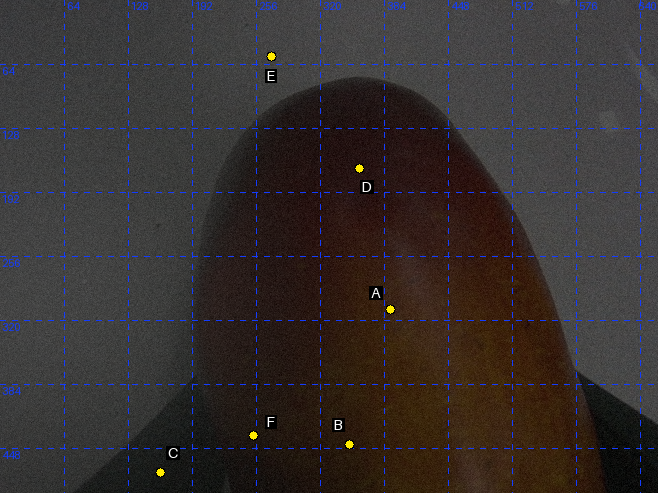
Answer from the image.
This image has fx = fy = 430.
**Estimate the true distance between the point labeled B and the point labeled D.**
4.0 cm.

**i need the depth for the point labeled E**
13.4 cm.

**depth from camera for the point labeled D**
6.6 cm.

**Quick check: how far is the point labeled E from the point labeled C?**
11.6 cm.

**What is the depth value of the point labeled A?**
5.8 cm.

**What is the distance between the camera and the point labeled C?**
6.7 cm.

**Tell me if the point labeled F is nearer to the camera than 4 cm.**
Nope.

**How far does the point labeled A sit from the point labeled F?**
2.7 cm.

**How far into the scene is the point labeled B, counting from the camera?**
5.5 cm.

